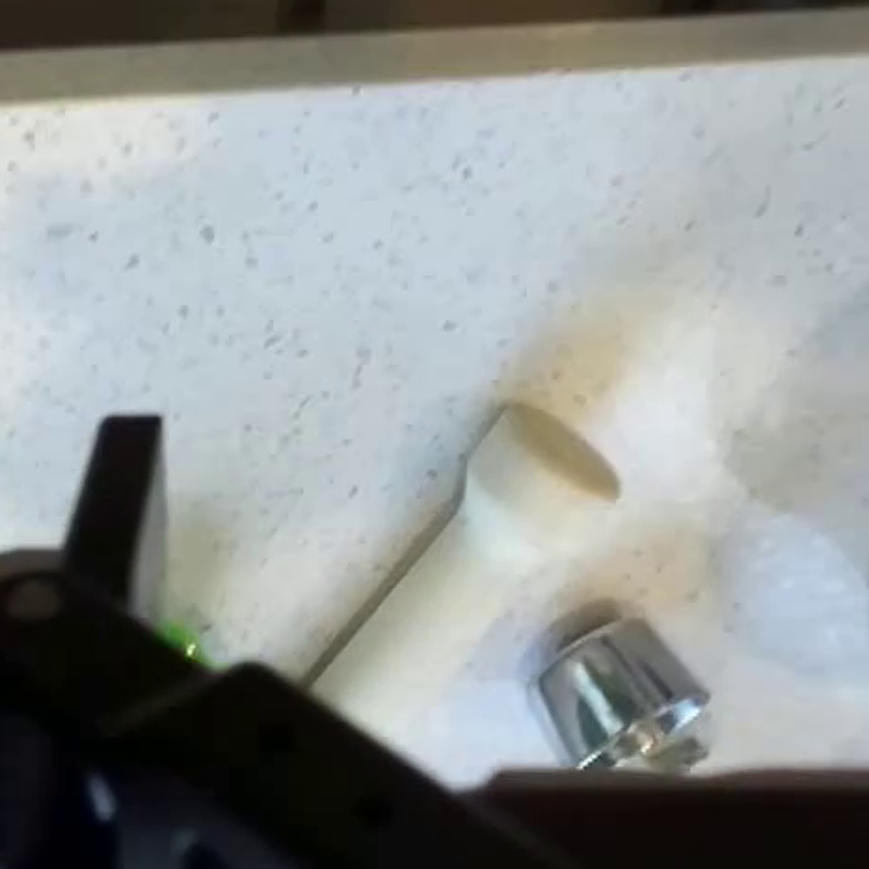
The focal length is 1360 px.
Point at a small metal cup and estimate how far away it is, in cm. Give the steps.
Position in the image: (622, 695)
Edges: (532, 683), (705, 691)
Apparent size = √((705 - 532)² + (691 - 683)²) = 173 px
Actual size ≈ 5.2 cm
Distance from the camera = focal length · actual size / apparent size = 1360 · 5.2 / 173 = 40.9 cm
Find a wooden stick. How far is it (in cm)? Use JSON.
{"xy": [454, 575], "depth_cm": 38.4}
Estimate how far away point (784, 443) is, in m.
0.429
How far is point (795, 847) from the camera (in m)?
0.089
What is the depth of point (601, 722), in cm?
41.6
